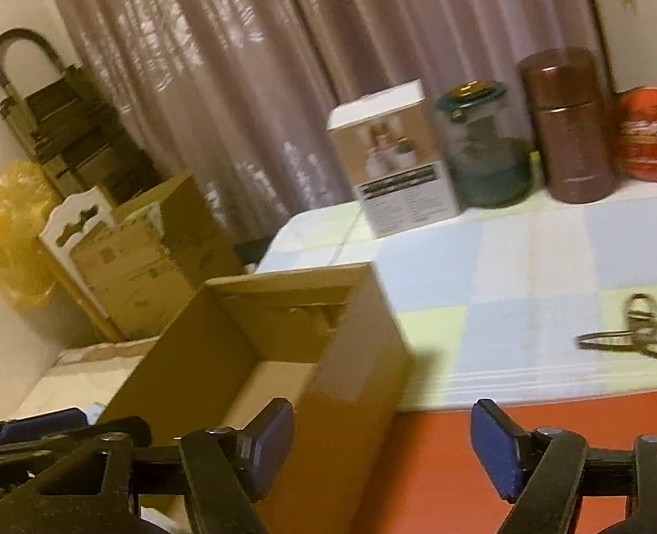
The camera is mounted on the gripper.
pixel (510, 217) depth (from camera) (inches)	24.2
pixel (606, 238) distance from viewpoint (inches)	19.5
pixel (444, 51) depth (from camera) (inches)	53.9
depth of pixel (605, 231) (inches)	19.9
